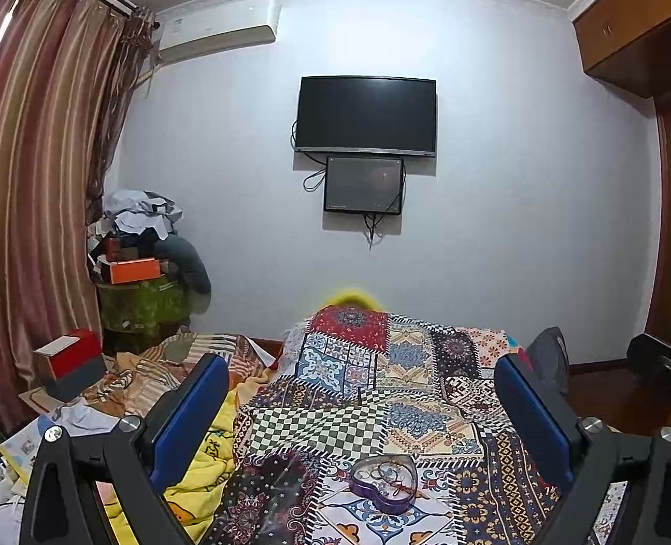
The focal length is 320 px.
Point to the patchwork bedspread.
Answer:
(412, 398)

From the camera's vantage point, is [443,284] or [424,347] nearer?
[424,347]

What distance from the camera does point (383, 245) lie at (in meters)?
1.681

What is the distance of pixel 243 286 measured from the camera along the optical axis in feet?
5.989

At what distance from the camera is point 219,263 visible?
1.817 m

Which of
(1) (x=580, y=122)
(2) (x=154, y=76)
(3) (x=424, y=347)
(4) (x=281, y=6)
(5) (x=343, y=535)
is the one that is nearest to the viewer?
(5) (x=343, y=535)

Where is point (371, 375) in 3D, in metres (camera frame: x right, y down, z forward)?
(0.096, 0.282, 0.839)

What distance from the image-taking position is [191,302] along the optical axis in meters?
1.868

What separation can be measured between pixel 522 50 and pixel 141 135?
253.7 cm

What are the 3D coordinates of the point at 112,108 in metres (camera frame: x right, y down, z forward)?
(-1.512, -1.059, 1.516)

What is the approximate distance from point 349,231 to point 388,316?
0.735 meters

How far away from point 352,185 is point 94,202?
1689 millimetres

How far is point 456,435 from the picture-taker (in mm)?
485

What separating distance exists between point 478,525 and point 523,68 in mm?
2111

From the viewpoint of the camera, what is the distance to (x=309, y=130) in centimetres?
155.0

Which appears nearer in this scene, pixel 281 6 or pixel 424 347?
pixel 424 347

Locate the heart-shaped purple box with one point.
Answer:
[384,482]

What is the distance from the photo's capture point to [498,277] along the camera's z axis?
1.621 metres

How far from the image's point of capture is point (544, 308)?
1612 mm
